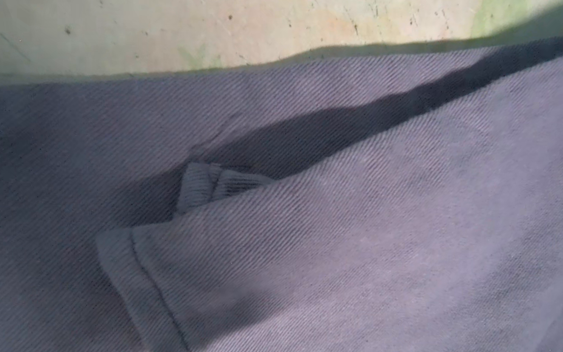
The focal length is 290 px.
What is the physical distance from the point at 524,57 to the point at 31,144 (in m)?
0.208

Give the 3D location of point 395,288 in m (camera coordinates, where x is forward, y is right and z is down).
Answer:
(0.122, 0.052, 0.048)

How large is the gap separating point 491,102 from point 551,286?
0.367 ft

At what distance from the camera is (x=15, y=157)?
0.097 meters

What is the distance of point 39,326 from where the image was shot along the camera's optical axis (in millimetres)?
97

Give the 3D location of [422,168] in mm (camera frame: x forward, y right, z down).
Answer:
(118, 59, -2)

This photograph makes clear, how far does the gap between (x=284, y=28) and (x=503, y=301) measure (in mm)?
169

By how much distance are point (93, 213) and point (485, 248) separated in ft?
0.566

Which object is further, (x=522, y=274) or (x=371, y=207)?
(x=522, y=274)

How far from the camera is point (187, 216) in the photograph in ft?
0.338

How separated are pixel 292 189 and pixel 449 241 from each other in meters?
0.079

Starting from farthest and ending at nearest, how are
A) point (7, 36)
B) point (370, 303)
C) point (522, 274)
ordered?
point (522, 274) → point (370, 303) → point (7, 36)

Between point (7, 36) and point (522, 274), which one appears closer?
point (7, 36)

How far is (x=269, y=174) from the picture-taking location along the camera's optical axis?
0.387ft

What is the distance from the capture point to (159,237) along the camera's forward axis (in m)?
0.102

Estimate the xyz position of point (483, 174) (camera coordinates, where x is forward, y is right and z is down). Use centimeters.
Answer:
(12.7, 9.2, 0.0)

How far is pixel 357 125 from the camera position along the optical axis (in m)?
0.126

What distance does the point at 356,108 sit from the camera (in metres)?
0.126

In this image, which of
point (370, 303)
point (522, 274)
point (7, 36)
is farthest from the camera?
point (522, 274)

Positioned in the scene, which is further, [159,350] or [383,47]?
[383,47]

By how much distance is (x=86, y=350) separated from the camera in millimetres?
101

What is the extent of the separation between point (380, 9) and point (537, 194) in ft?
0.380

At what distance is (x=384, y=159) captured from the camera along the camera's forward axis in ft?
0.376
